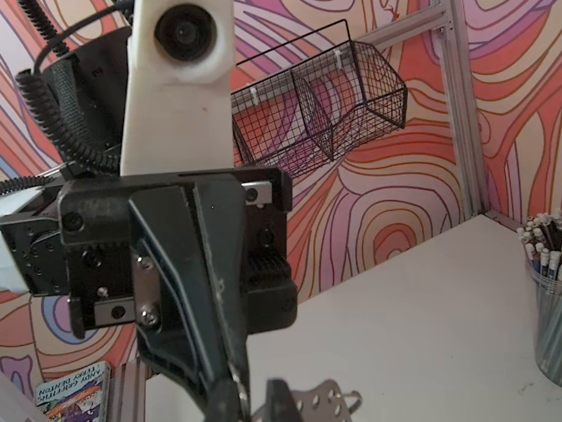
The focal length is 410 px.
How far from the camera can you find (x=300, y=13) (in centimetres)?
66.1

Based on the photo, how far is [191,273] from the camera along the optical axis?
5.12 inches

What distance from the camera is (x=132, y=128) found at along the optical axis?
164 millimetres

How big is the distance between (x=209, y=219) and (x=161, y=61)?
5.6 cm

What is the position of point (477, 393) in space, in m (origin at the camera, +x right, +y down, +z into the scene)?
(0.244, 0.210, 0.557)

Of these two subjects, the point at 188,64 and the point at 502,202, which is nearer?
the point at 188,64

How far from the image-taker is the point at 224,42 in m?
0.143

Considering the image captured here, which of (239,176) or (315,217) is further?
(315,217)

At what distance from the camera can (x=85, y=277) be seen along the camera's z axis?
0.592 feet

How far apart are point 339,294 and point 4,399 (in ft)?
1.752

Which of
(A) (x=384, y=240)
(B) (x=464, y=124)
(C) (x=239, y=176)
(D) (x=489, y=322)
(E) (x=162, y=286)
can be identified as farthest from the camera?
(A) (x=384, y=240)

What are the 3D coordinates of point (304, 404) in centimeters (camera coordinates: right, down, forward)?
(1.1, 9.7, 23.5)

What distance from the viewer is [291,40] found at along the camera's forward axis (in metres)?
0.672

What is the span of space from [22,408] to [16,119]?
1.271ft

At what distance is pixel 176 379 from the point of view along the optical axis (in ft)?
0.476

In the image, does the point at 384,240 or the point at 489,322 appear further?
the point at 384,240

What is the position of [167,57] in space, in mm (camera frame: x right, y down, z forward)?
(-42, -53, 142)

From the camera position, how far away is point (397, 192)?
2.765 ft

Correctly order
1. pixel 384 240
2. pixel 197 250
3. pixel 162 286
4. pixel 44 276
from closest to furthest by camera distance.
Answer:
pixel 197 250 < pixel 162 286 < pixel 44 276 < pixel 384 240

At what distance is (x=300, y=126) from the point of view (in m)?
0.723

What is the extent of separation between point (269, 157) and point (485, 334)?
408 millimetres

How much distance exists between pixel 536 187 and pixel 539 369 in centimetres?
30.7

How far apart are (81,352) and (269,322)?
69.5 cm
